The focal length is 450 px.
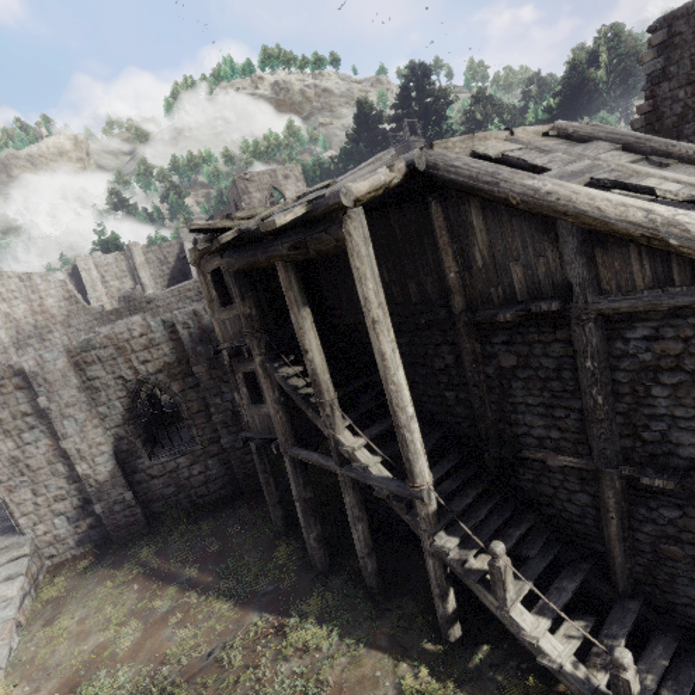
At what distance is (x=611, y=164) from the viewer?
8.52 metres

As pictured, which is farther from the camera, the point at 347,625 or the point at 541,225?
the point at 347,625

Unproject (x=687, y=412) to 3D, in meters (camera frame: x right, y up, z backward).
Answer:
(5.07, -0.97, -6.51)

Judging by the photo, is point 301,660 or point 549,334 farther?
point 301,660

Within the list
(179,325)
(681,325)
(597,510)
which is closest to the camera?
(681,325)

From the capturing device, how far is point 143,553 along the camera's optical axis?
51.8ft

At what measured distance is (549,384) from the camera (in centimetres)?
809

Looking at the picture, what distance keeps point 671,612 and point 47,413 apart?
18158 mm

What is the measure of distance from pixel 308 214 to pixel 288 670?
31.9ft

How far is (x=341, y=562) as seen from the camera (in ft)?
41.8

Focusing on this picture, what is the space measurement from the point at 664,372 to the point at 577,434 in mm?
1885

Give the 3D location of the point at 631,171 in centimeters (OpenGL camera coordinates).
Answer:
(520, 320, -830)

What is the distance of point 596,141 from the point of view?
10.2m

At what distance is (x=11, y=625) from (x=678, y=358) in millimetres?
18597

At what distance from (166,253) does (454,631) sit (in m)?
41.9

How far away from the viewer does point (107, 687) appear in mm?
11256

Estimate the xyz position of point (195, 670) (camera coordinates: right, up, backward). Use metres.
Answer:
(-3.79, -8.10, -10.87)

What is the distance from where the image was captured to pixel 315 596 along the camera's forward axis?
11528 mm

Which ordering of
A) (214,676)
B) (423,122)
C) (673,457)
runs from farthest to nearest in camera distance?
(423,122)
(214,676)
(673,457)

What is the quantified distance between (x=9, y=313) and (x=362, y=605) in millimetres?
33556

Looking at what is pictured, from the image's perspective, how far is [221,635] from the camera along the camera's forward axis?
11804mm

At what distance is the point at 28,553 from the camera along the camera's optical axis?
15.7 metres

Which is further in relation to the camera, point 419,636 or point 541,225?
point 419,636
